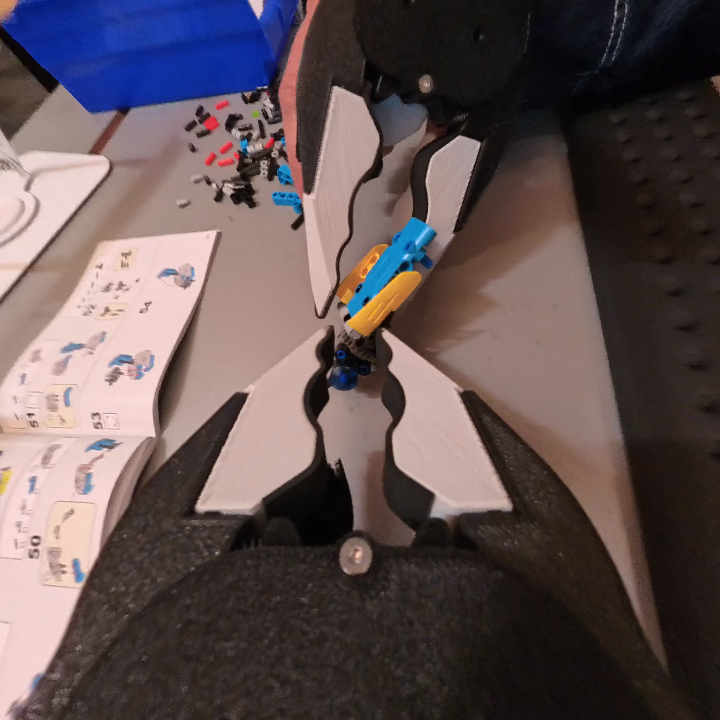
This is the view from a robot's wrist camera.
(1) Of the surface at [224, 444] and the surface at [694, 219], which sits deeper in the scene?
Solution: The surface at [694, 219] sits farther back.
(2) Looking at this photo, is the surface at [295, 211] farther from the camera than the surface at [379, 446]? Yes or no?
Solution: yes
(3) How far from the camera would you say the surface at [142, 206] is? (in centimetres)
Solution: The surface at [142, 206] sits about 30.8 centimeters away.
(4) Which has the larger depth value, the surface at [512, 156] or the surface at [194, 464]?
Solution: The surface at [512, 156], I'd say.
